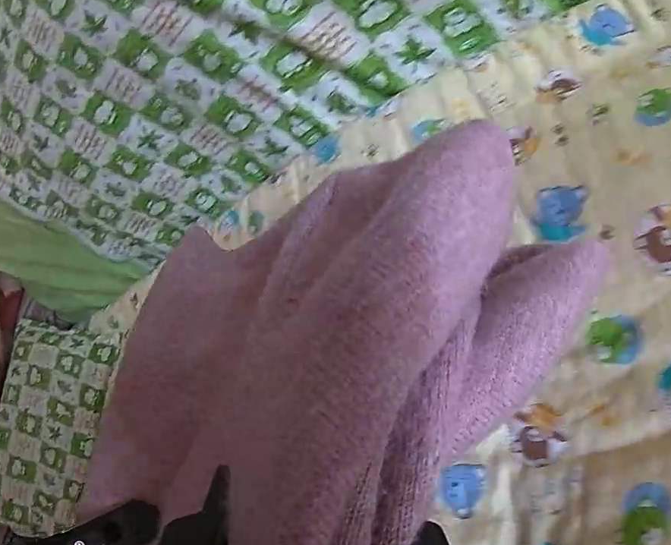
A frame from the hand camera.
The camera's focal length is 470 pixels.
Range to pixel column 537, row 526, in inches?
6.7

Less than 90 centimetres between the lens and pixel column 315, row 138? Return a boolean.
True

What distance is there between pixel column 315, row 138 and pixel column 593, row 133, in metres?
0.245

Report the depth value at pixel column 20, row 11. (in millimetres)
308

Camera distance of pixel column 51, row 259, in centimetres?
61.8

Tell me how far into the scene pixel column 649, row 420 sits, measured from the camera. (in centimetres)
15.3

